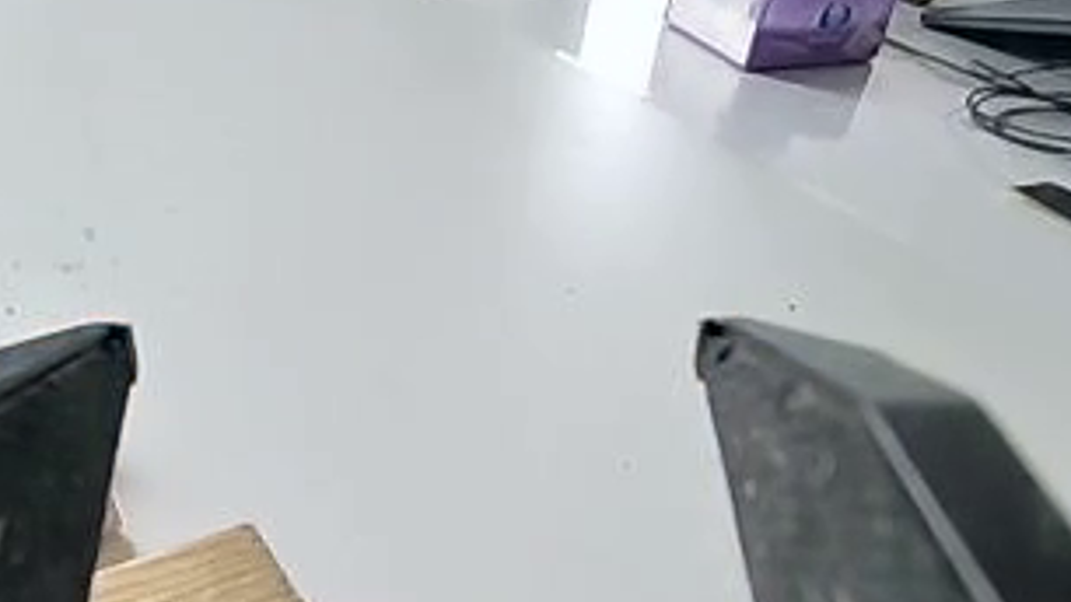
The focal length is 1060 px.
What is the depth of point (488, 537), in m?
0.331
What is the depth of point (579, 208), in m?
0.518
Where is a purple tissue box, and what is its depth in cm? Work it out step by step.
Position in the image: (771, 8)
Edges: (670, 2), (890, 12)
Size in the image = √((890 - 670)² + (12 - 2)²) = 220 px
Physical size ≈ 14.9 cm
Depth = focal length · physical size / size in the image = 1060 · 14.9 / 220 = 71.8 cm
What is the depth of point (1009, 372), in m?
0.438
